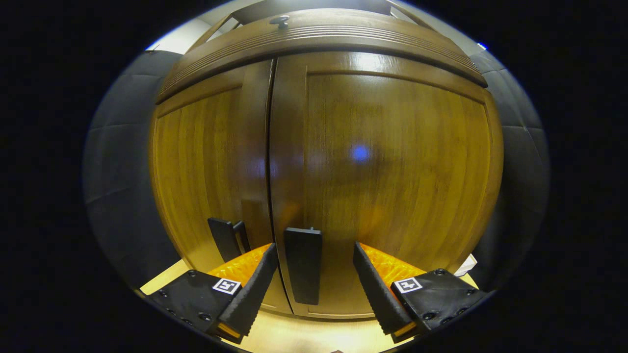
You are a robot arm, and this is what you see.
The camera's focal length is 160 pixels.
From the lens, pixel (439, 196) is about 12cm away.
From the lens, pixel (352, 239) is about 14cm away.
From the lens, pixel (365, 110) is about 11cm away.
